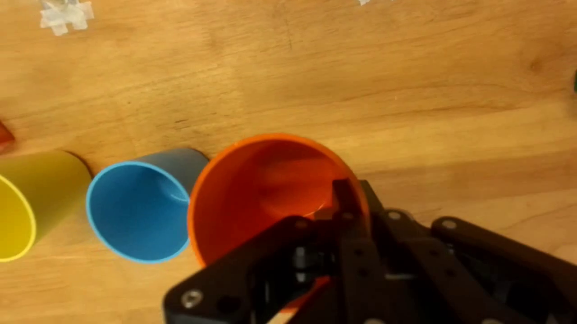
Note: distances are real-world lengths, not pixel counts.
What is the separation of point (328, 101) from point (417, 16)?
9.1 cm

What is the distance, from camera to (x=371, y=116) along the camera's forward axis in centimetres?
27.8

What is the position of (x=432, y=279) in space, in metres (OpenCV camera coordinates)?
(0.037, 0.030, 0.086)

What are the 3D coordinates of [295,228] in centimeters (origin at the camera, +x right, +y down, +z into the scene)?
(0.2, 2.3, 11.7)

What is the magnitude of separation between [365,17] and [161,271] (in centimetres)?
31.1

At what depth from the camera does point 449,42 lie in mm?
255

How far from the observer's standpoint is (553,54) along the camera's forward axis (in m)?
0.251

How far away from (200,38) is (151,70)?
0.171ft

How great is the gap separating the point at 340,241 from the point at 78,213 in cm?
32.5

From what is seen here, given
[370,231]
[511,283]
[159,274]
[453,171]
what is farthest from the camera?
[159,274]

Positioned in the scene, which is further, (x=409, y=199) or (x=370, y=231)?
(x=409, y=199)

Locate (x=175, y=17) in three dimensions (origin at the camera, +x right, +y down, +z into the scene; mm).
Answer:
(-93, -119, 269)

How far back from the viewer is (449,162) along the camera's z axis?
28.4 cm

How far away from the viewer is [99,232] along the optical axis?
0.238 meters

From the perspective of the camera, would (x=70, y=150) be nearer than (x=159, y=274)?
Yes

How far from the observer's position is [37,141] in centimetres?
31.2

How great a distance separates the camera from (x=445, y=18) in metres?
0.251

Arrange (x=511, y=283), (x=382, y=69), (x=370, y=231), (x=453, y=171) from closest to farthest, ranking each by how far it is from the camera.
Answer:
(x=511, y=283) < (x=370, y=231) < (x=382, y=69) < (x=453, y=171)

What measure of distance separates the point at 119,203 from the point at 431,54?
27.2cm

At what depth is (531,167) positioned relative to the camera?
0.916ft

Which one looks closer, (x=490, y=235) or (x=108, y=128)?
(x=490, y=235)

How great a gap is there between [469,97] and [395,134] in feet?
0.209

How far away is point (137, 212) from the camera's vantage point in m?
0.279
